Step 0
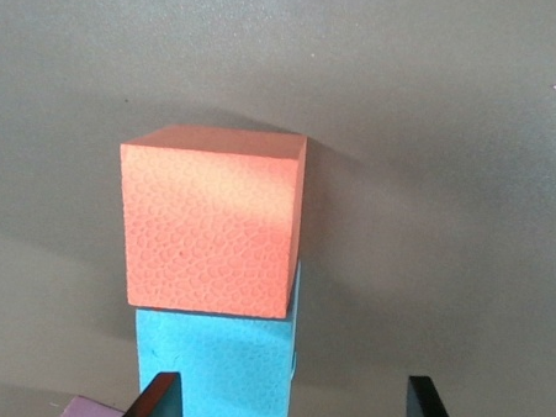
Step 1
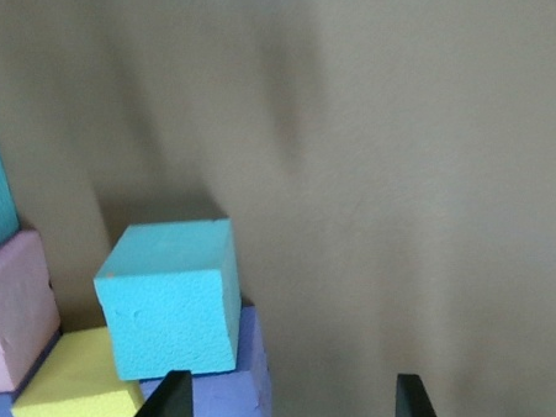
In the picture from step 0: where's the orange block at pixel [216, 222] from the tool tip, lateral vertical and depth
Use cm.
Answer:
2.7 centimetres left, 6.4 centimetres up and 0.6 centimetres forward to reach the orange block at pixel [216, 222].
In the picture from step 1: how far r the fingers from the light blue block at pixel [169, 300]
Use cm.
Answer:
approx 8.1 centimetres
